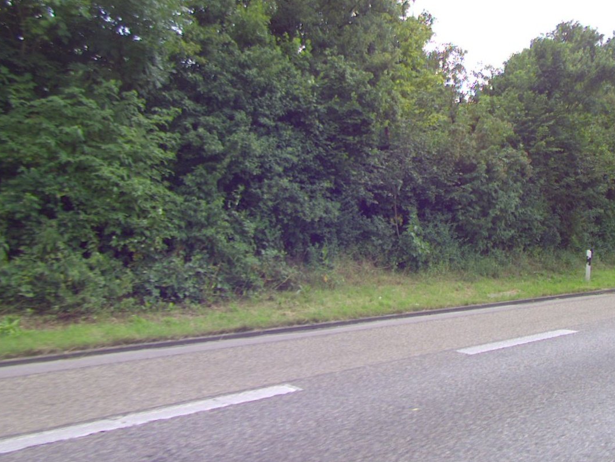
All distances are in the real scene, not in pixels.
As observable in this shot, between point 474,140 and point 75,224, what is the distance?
12644 mm

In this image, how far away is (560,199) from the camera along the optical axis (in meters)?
22.4

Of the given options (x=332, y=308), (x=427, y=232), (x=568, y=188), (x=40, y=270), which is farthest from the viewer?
(x=568, y=188)

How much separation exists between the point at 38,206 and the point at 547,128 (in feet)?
55.3

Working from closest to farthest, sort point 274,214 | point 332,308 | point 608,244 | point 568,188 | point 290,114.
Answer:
1. point 332,308
2. point 274,214
3. point 290,114
4. point 568,188
5. point 608,244

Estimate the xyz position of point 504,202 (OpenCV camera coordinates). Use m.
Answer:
(6.55, -0.93, 18.72)

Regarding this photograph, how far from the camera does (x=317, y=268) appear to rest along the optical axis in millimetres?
13970

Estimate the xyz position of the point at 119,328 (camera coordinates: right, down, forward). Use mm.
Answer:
(-2612, 1299, 8122)

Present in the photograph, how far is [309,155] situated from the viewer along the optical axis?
47.6 ft

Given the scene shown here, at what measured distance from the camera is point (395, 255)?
15437 mm

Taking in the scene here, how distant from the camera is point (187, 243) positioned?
38.9 feet

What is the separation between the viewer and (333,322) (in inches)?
399

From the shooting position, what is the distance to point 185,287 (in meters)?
10.9

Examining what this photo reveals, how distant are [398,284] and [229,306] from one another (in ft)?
17.8

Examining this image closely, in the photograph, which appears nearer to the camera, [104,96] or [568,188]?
[104,96]

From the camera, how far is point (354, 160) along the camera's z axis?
51.0 feet

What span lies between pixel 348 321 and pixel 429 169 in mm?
8858

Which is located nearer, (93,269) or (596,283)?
(93,269)

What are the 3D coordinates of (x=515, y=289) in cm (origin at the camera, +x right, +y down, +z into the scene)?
(572, 154, 1542)

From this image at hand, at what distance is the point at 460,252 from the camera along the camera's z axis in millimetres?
17355

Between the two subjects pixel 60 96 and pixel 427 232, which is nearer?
pixel 60 96

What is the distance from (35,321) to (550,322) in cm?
872

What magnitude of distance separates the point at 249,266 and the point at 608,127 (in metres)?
17.6
